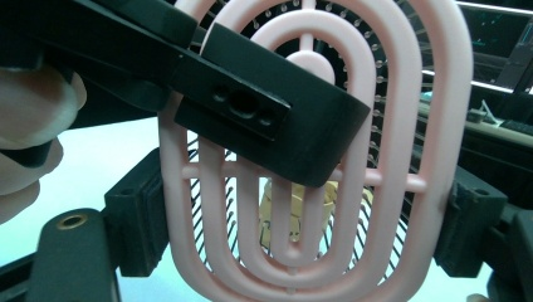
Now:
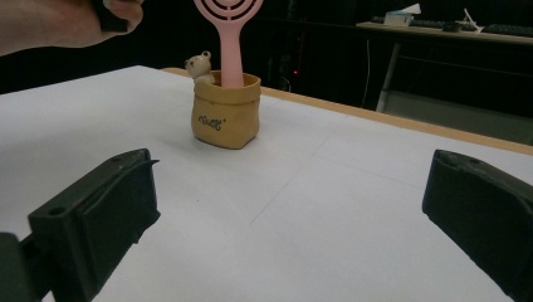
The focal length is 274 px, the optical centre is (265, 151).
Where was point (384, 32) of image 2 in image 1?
hidden
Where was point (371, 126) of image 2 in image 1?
hidden
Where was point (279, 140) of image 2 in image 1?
hidden
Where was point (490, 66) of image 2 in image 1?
[503, 157]
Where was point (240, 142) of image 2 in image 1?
hidden
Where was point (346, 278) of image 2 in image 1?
out of view
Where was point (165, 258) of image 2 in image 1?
out of view
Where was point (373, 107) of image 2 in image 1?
hidden
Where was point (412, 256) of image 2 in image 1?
out of view
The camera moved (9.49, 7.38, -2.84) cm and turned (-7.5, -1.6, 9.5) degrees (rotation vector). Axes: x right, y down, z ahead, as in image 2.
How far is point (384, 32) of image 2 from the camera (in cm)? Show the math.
Same point in image 1: hidden, so can't triangulate
Depth by eye ≈ 100.1 cm
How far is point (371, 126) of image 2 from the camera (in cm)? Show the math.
Same point in image 1: hidden, so can't triangulate
Depth by eye ≈ 39.9 cm
